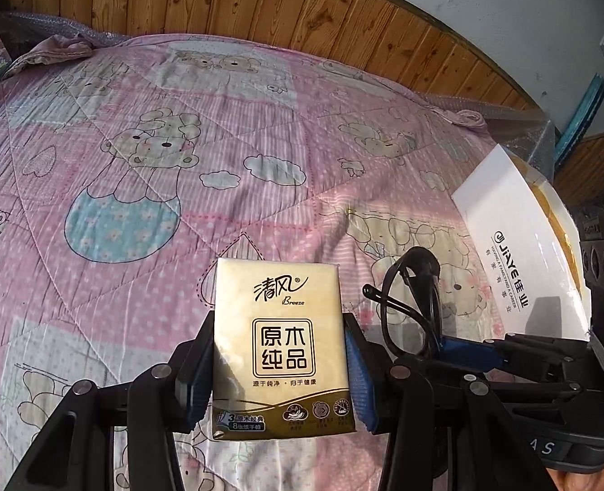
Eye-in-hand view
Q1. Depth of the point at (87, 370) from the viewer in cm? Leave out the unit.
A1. 13.3

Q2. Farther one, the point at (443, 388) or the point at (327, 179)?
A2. point at (327, 179)

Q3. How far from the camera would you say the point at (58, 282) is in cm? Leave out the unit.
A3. 15.3

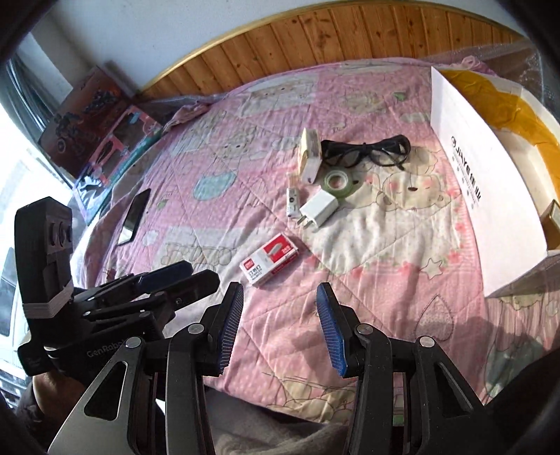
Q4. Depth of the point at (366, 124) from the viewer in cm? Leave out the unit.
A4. 33.4

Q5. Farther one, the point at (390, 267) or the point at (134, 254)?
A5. point at (134, 254)

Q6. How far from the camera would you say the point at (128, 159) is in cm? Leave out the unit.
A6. 62.1

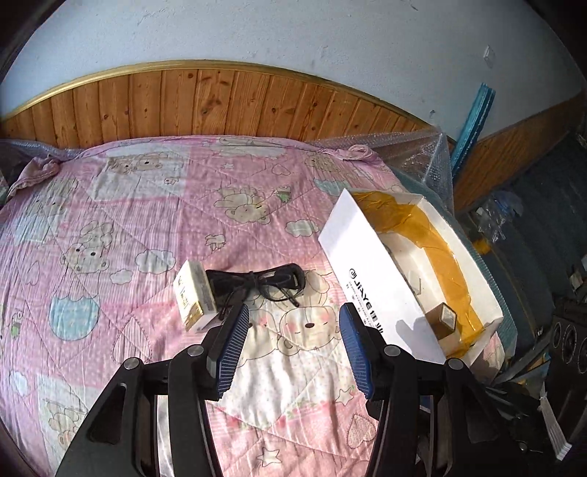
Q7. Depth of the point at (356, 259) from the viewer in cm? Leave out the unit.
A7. 31.1

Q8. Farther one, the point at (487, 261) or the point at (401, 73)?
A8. point at (487, 261)

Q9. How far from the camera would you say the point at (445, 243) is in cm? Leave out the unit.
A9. 37.5

